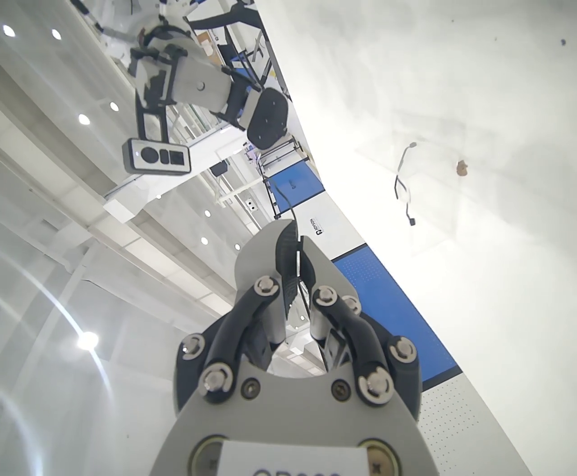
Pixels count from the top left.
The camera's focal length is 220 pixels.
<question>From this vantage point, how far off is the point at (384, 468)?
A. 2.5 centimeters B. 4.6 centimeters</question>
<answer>B</answer>
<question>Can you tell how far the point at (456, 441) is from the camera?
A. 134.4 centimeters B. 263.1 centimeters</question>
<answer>A</answer>
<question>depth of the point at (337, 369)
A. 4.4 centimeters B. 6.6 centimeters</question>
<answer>B</answer>
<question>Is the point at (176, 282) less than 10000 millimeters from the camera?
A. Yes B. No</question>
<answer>A</answer>
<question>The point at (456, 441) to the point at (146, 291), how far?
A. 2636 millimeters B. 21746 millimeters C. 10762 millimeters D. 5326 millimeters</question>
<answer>D</answer>
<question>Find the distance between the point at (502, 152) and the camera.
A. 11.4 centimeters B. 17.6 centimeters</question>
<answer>A</answer>
